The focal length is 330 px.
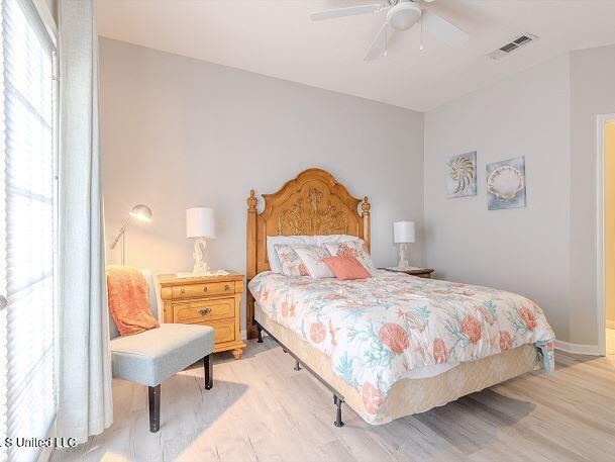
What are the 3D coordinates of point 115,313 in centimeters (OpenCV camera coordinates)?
(-128, 55, 217)

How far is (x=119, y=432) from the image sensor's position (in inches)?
72.7

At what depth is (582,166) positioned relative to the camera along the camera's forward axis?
3188 millimetres

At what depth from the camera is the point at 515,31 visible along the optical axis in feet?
9.49

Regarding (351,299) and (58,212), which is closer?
(58,212)

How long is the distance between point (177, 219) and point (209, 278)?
2.62 feet

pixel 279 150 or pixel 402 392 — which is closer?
pixel 402 392

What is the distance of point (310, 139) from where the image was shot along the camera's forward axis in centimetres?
398

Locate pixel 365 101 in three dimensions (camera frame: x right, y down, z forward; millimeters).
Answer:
(770, -1730, 4357)

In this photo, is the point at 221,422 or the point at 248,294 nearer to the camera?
the point at 221,422

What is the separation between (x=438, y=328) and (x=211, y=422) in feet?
4.75

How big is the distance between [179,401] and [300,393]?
823 mm

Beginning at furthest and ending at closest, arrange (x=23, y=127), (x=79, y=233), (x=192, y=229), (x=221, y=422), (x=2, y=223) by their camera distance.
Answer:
(x=192, y=229) > (x=221, y=422) > (x=79, y=233) > (x=23, y=127) > (x=2, y=223)

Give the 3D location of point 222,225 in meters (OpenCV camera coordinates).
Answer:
(-0.90, -0.05, 3.47)

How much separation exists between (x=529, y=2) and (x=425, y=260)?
3212 millimetres

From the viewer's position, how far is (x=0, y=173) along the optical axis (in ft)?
3.76

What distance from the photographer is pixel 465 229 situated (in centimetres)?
428

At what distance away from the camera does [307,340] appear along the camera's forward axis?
2123mm

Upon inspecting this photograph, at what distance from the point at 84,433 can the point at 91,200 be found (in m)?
1.17

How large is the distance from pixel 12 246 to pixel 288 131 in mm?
2995

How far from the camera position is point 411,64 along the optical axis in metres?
3.45

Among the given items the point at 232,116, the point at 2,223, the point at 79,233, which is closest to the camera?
the point at 2,223

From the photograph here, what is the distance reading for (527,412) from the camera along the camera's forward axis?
2.05 m
